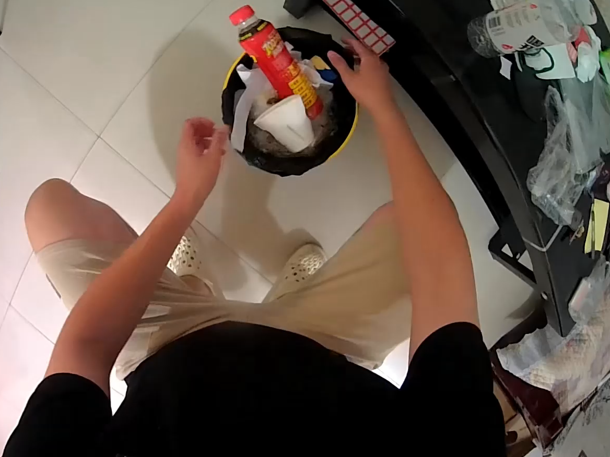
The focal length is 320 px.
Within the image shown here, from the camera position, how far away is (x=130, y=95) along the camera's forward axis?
69.6cm

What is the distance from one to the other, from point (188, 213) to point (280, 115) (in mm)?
227

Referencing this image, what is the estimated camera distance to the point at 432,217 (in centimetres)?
38.3

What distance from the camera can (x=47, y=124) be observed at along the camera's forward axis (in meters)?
0.663

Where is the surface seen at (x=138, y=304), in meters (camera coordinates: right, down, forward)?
(-0.213, 0.102, 0.366)

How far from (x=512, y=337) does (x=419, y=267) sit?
3.447ft

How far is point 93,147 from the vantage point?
27.66 inches

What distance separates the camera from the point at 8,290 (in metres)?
0.807

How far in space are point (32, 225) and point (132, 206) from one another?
39.4 centimetres

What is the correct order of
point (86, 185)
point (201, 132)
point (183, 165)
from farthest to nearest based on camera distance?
point (86, 185) → point (201, 132) → point (183, 165)

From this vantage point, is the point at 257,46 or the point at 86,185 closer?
the point at 257,46

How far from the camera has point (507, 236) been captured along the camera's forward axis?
898mm

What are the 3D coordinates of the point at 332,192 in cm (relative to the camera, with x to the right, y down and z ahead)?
(7.0, -9.0, 79.9)

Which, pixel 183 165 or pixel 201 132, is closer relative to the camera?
pixel 183 165

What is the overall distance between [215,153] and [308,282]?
0.288 metres

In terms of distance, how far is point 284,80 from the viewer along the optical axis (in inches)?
19.08

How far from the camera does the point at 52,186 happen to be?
39.8 centimetres

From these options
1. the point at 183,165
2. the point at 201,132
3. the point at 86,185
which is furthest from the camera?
the point at 86,185

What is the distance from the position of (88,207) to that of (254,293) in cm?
53.3

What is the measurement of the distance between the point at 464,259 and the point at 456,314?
77 mm

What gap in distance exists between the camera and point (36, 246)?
1.240 feet

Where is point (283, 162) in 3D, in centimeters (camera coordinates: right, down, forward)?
(-3.6, -11.5, 55.4)
